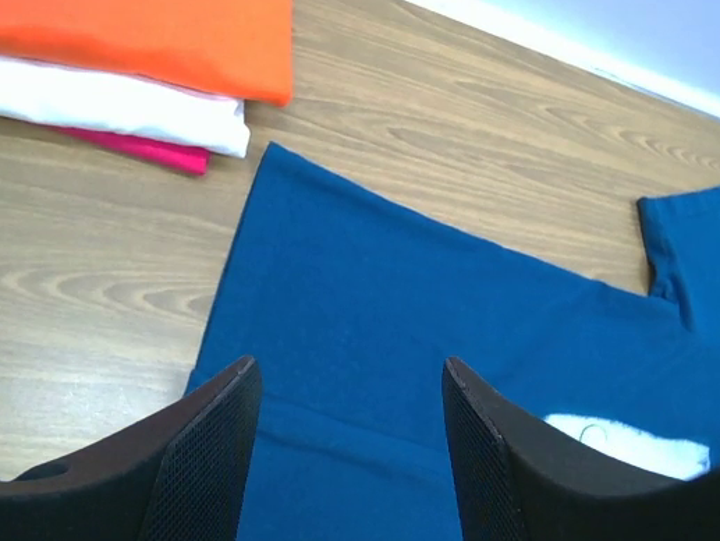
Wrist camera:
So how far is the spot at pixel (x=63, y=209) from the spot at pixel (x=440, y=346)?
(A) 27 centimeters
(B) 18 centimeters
A
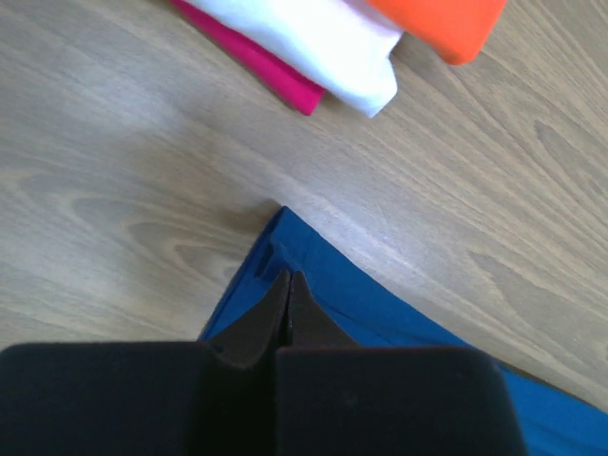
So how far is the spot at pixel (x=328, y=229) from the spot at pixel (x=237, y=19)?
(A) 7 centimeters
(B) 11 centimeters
B
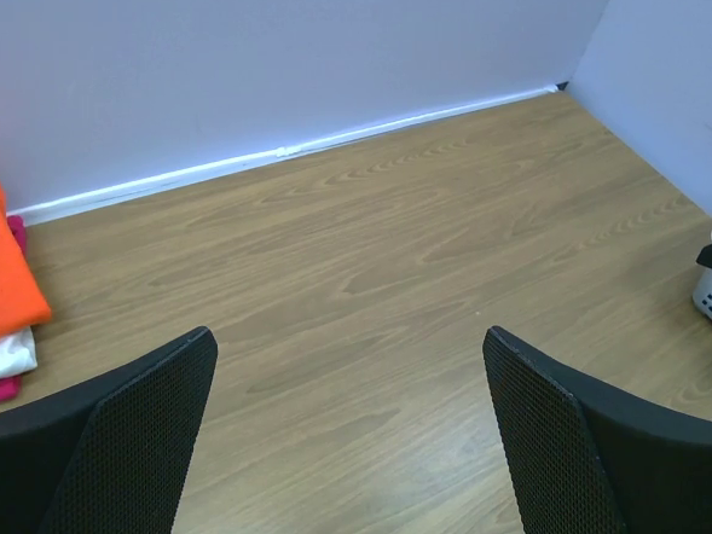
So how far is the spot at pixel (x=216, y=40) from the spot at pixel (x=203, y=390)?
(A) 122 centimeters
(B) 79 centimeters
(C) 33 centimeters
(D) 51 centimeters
D
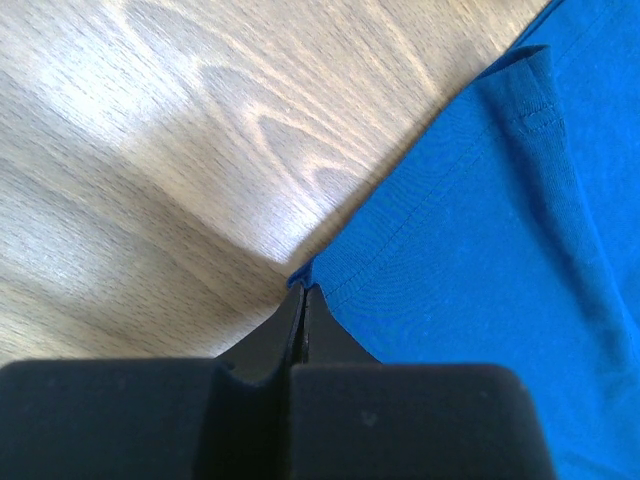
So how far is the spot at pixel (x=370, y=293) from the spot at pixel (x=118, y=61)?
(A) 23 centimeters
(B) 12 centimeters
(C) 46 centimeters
B
